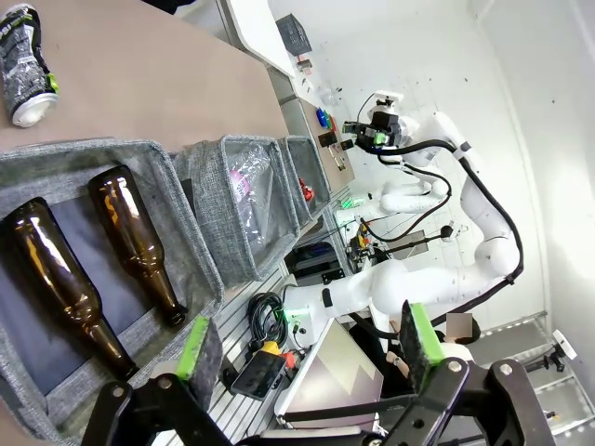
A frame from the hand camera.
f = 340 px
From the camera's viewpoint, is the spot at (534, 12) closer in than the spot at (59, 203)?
no
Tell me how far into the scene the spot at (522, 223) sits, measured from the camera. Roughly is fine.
324 cm
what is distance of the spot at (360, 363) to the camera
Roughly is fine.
124 cm
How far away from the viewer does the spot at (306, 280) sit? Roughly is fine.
226 cm
